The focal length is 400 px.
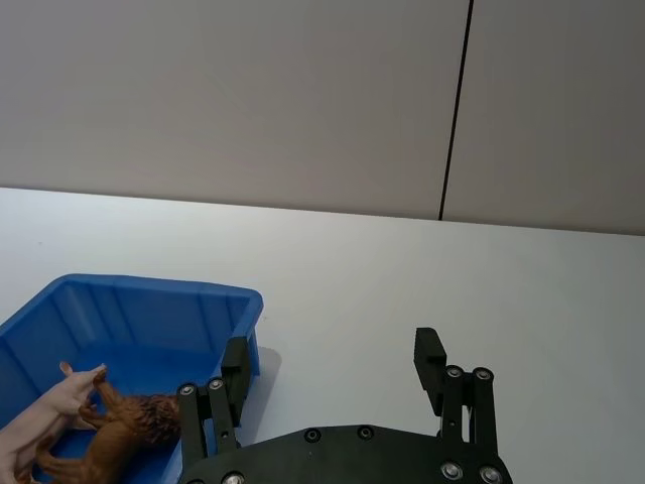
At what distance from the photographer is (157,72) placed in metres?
0.49

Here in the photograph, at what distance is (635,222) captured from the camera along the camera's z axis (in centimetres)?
46.2

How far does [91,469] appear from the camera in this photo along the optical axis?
235 millimetres

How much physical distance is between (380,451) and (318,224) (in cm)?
41.9

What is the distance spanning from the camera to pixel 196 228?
0.52 m

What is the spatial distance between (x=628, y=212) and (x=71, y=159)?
2.454ft

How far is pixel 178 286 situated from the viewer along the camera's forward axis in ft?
1.02

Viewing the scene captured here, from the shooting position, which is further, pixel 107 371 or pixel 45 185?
pixel 45 185

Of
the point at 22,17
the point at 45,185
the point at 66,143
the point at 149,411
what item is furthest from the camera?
the point at 45,185

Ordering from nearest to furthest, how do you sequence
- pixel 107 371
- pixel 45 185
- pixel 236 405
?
pixel 236 405 → pixel 107 371 → pixel 45 185

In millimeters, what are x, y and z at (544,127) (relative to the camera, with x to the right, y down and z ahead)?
(246, -126, 431)

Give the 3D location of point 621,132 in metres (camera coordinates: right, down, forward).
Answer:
(0.317, -0.116, 0.414)

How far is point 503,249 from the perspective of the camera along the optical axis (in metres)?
0.45

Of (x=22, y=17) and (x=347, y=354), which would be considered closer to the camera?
(x=347, y=354)

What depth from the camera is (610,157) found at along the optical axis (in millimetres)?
430

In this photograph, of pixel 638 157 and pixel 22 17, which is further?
pixel 22 17

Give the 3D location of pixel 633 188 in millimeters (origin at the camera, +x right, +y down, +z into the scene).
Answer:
(351, -61, 441)

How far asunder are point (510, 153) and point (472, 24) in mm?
147

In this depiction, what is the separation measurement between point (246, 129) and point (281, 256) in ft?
0.58

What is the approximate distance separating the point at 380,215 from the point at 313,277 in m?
0.16

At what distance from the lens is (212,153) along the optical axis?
540 mm

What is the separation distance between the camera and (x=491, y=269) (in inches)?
16.65

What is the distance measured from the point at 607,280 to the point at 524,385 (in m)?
0.18
